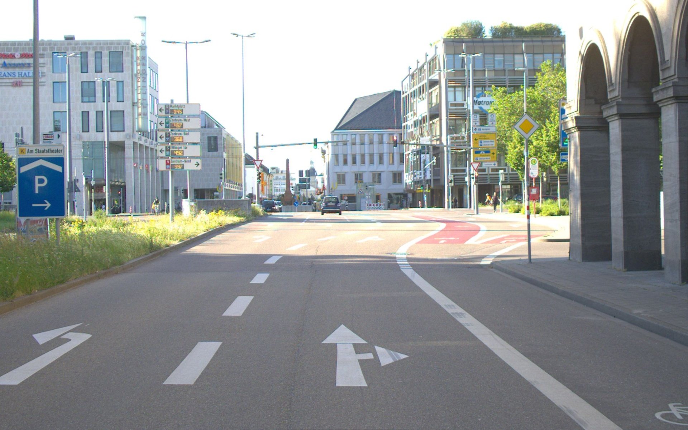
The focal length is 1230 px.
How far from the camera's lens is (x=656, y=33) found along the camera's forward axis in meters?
21.7

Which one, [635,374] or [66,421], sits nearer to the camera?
[66,421]

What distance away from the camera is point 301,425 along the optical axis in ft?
27.6

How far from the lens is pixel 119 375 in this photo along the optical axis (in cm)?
1057

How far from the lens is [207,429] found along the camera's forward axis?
8.17 m

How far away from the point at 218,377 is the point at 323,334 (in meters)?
3.64

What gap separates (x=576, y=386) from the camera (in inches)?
403

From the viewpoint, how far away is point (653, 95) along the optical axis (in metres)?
22.3

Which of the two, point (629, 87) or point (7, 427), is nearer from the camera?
point (7, 427)

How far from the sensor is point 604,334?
14.0m

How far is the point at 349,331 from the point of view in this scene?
1411cm

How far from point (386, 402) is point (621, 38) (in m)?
15.3

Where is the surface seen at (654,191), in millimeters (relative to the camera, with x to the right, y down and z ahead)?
(5701, -353, 22342)

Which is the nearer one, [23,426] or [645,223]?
[23,426]

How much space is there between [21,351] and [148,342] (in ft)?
4.66

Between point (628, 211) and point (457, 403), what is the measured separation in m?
14.3

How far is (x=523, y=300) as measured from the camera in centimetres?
1860

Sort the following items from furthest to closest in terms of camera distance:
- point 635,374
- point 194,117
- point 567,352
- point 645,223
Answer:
point 194,117 > point 645,223 > point 567,352 > point 635,374

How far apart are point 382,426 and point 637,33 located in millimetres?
15062

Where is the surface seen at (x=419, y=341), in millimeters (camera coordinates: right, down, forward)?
(842, 1406, 13290)

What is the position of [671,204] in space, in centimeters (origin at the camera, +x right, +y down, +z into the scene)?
(601, -12, 2235)

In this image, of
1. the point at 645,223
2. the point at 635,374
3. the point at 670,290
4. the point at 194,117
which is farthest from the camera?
the point at 194,117

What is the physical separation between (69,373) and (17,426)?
2392 millimetres
